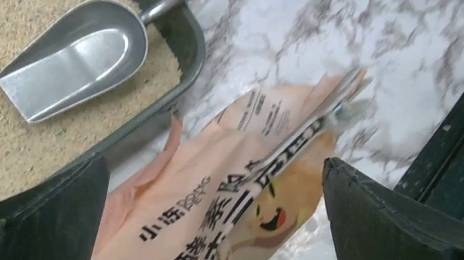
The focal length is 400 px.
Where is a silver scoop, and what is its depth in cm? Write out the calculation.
Position in the image: (92, 50)
Edge pixels: (88, 0), (139, 67)
Apparent span = √((139 − 88)² + (67 − 0)²) = 84 px
Actual span ≈ 7.7 cm
Distance = focal length × actual span / apparent span = 400 × 7.7 / 84 = 36.7 cm
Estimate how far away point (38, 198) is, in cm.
10.2
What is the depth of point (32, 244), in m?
0.094
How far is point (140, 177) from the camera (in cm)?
28.2
